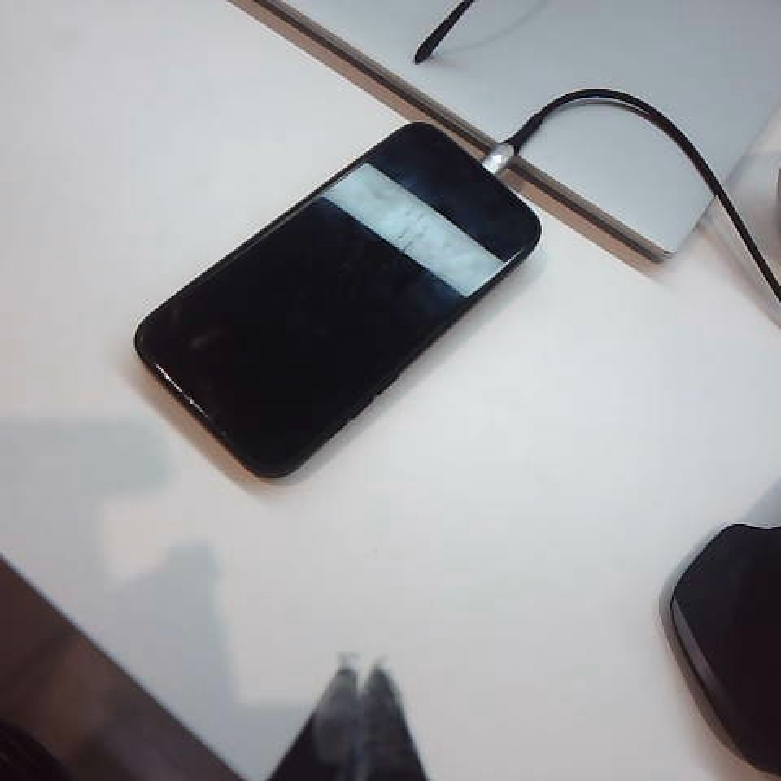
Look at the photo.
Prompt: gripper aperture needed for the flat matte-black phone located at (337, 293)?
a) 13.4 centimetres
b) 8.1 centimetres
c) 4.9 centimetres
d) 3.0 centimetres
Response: b

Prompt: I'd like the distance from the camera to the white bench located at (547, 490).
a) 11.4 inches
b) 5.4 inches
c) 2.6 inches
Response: a

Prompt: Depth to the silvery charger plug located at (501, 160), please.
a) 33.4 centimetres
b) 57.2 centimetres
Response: a

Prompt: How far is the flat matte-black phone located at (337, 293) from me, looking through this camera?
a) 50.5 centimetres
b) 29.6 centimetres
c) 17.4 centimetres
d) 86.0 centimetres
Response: b

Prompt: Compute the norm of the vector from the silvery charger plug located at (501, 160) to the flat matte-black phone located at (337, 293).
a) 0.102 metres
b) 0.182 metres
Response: a

